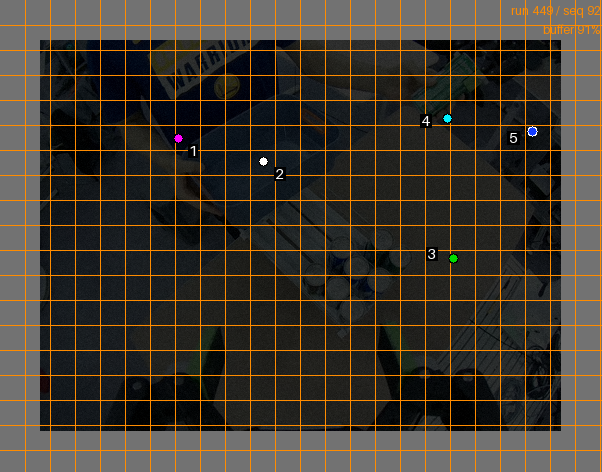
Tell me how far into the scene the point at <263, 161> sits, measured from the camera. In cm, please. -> Around 63.5 cm.
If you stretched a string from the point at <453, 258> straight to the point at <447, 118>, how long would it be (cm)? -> About 189.3 cm, straight-line.
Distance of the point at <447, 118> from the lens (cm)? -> 208.9 cm from the camera.
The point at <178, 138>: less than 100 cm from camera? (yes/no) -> yes
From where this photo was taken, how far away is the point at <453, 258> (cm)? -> Estimated at 73.1 cm.
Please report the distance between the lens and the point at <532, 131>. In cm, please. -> 196.0 cm from the camera.
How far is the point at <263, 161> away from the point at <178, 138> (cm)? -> About 22.4 cm.
